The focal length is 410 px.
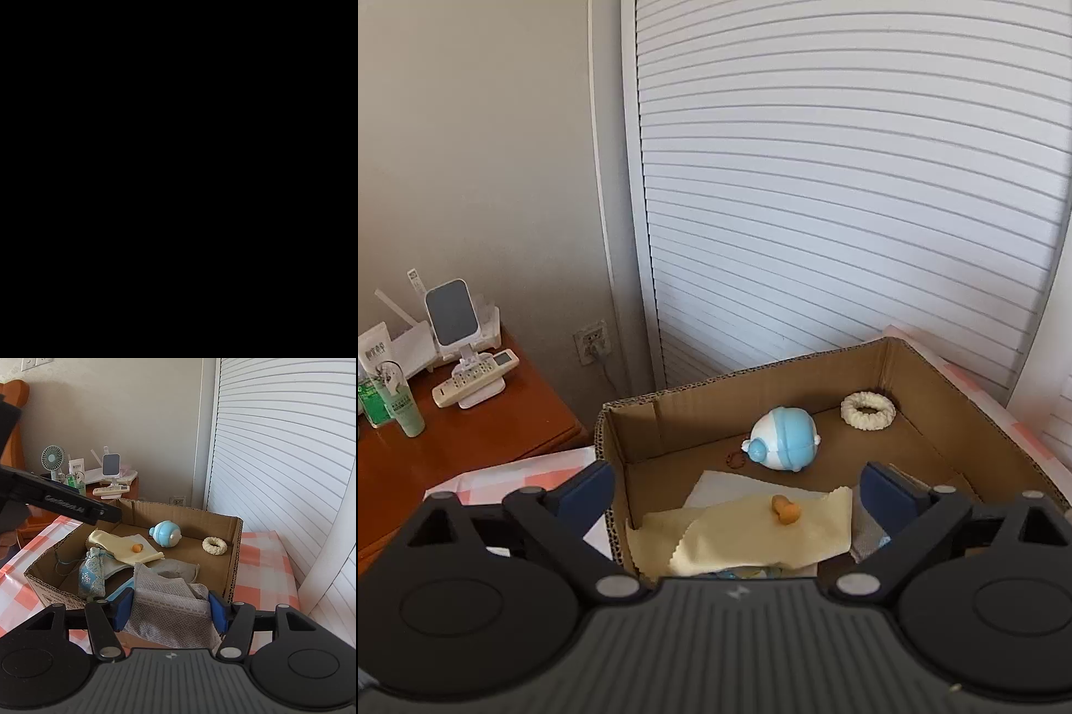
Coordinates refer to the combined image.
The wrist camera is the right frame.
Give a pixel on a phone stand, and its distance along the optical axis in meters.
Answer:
[451,321], 0.453 meters

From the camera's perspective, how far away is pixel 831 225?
1.573 ft

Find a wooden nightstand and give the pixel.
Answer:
(468,439)

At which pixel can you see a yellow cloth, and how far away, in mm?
[742,534], 206 mm

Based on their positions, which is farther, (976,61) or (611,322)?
(611,322)

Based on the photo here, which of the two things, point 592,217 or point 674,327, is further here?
point 674,327

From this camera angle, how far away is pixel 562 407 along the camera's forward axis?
0.469m

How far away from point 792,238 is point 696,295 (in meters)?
0.269

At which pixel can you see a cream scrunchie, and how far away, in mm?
[868, 410], 334 mm

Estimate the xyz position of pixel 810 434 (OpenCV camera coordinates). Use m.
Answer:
(0.064, 0.052, 0.267)

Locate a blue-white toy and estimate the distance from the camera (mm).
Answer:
(784, 439), 265 mm

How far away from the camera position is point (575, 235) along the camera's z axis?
76.5cm

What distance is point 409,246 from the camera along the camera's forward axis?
0.540 metres

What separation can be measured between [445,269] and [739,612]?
30.22 inches

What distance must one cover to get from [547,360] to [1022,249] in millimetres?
862

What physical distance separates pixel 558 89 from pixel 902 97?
59.5 cm

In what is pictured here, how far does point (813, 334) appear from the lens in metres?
0.578

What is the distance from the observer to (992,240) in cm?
32.9

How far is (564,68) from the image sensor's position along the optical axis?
582 mm

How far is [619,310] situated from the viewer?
90.3 cm

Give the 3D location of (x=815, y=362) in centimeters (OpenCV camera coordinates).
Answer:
(7.7, 0.4, 30.8)

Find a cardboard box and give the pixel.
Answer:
[984,422]

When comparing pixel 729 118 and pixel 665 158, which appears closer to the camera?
pixel 729 118
